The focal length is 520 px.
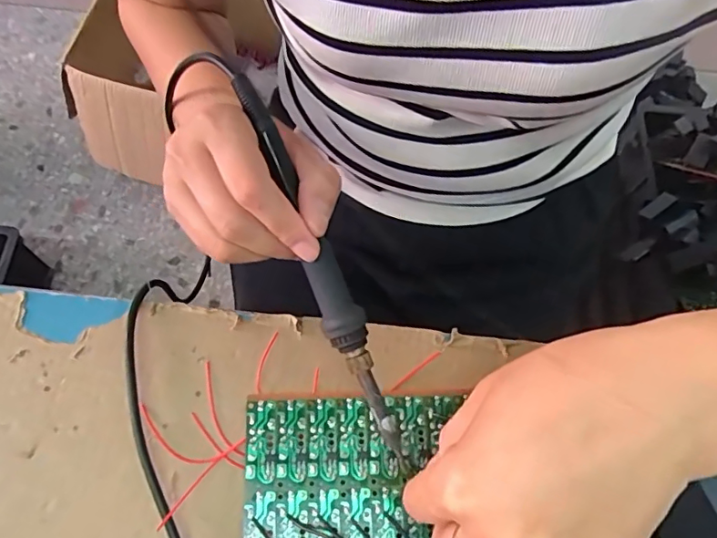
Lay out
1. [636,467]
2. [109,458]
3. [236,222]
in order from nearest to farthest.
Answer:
[636,467]
[236,222]
[109,458]

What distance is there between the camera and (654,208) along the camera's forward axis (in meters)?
0.79

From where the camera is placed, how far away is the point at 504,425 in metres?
0.19

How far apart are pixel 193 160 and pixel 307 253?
7.0 cm

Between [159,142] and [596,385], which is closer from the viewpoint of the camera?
[596,385]

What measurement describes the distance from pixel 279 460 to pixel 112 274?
93.7 centimetres

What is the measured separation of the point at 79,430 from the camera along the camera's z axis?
277 millimetres

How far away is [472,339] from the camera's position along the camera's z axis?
31.0 cm

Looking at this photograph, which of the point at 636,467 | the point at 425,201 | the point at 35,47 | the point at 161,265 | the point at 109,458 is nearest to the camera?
the point at 636,467

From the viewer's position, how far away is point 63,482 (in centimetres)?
26.6

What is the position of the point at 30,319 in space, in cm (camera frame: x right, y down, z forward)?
(-19.4, 3.0, 29.6)

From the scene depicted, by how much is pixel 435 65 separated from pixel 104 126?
0.83 m

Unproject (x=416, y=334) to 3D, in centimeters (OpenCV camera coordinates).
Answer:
(3.4, 3.8, 31.2)

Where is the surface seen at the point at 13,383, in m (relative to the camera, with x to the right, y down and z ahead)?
(-0.193, 0.064, 0.279)

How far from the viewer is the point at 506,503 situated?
179mm

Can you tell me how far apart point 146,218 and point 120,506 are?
96.4cm

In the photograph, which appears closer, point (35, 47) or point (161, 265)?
point (161, 265)

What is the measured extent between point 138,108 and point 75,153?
0.42 meters

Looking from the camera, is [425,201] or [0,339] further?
[425,201]

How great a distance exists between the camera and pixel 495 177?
0.39m

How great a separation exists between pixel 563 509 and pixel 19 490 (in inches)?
10.26

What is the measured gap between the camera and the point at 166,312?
0.30m

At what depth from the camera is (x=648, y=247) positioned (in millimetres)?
805
